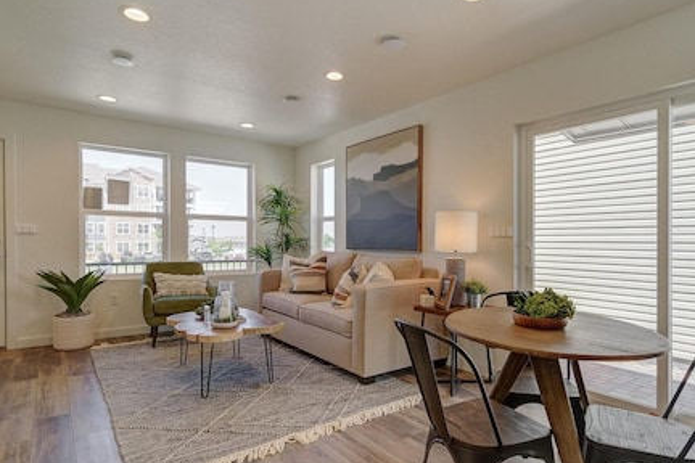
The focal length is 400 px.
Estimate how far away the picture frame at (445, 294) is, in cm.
308.2
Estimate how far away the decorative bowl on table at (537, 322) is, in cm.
156.8
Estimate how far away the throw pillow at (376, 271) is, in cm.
353.9
